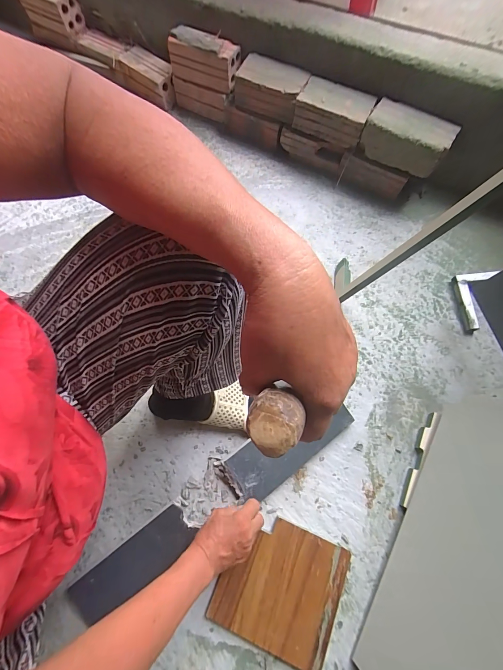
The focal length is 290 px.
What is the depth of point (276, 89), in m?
0.70
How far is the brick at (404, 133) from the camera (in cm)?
67.2
